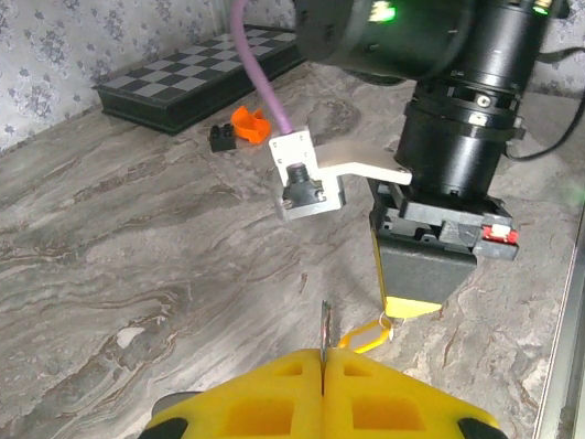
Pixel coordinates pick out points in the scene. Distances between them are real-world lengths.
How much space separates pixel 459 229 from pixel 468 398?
0.449ft

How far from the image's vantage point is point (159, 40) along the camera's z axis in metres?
0.83

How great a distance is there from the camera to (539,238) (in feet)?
1.26

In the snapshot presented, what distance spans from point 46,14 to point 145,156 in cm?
29.3

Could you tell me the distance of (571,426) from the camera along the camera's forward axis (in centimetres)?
26.0

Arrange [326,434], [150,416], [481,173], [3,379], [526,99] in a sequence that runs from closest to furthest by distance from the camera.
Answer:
[326,434], [481,173], [150,416], [3,379], [526,99]

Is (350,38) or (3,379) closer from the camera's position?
(350,38)

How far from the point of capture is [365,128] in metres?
0.57

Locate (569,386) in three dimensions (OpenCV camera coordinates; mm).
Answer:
(185, 112, 279)

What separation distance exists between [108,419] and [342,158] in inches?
9.39

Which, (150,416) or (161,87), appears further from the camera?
(161,87)

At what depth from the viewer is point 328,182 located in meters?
0.23

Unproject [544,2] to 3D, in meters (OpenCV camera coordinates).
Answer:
(0.112, -0.097, 0.184)

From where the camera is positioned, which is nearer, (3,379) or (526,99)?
(3,379)

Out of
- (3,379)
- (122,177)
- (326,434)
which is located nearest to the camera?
(326,434)

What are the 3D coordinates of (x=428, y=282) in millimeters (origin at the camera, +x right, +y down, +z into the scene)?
(78, 36, 245)

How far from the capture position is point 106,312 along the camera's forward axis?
377 mm

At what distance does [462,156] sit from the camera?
21.0 centimetres

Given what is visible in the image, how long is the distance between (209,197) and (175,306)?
0.500ft

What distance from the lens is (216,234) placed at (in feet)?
1.45

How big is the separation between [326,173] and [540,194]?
0.31m

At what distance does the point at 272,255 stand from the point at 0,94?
0.51 metres

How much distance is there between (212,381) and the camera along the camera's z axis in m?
0.32
